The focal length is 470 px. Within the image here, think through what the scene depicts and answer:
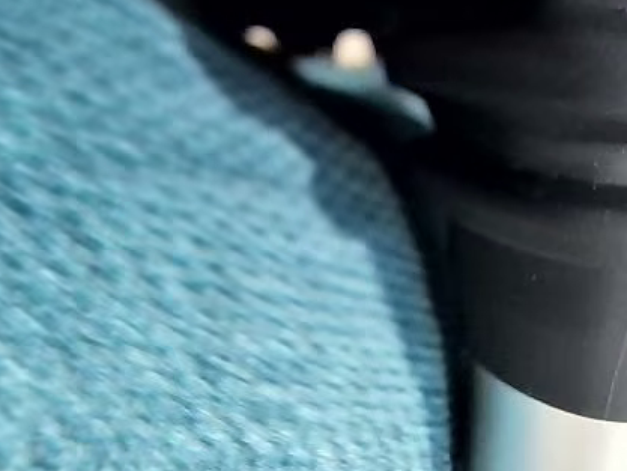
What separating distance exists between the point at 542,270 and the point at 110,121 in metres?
0.065

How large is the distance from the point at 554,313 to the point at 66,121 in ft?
0.235

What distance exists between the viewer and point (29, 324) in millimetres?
66

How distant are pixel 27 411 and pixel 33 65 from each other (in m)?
0.047

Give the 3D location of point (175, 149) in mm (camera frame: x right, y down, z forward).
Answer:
(-21, -13, 77)

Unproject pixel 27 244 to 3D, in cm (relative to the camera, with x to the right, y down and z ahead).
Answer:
(-3.7, 0.1, 6.8)

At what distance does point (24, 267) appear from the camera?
6.7 centimetres

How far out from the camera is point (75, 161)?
72 mm

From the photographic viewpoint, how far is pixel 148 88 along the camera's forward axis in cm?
7.8

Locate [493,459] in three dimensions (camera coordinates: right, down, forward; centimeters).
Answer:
(2.7, 3.4, 6.6)

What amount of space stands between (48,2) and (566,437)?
3.78 inches

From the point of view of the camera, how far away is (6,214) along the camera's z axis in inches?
2.66

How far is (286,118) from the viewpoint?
8.4 cm

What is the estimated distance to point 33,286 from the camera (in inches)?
2.64

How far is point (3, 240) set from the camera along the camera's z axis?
0.067 metres

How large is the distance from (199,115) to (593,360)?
6.9cm

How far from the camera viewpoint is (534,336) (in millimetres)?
60
